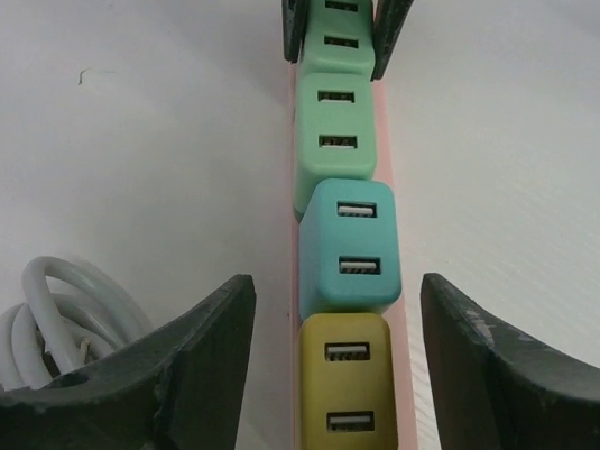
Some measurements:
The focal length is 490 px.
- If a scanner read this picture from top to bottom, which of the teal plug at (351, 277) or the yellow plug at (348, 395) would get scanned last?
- The yellow plug.
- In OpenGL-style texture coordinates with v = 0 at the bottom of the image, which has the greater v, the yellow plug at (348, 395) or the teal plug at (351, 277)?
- The teal plug.
